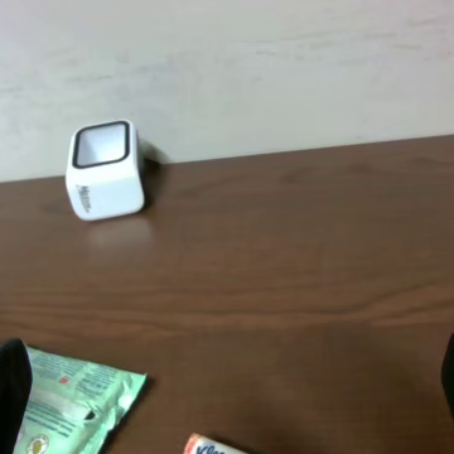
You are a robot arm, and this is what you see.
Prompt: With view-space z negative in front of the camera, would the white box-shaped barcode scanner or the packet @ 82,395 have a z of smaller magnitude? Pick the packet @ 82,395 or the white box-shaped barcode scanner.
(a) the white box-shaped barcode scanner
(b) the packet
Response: (b)

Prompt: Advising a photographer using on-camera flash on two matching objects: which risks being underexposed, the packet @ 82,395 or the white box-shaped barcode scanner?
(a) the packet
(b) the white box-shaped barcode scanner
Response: (b)

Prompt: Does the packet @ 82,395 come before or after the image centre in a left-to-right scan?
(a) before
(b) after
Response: (a)

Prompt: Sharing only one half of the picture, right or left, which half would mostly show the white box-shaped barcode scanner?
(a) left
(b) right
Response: (a)

